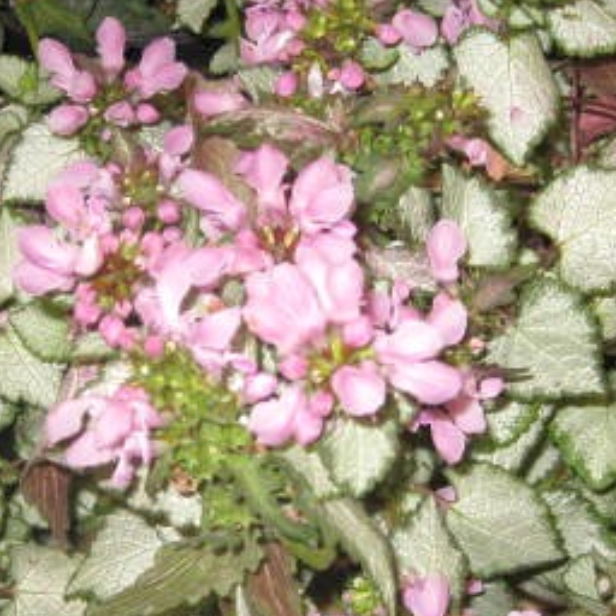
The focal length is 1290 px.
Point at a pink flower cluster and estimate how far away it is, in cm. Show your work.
Pixel: (246, 301)
Opposite edges: (20, 239), (496, 383)
Span in pixels = sqrt((496 - 20)**2 + (383 - 239)**2) = 497 px
Physical span ~ 9.9 cm
Depth = focal length * physical span / span in pixels = 1290 * 9.9 / 497 = 25.7 cm
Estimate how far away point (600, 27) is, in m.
0.327
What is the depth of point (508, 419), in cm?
33.1
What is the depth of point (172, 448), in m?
0.262
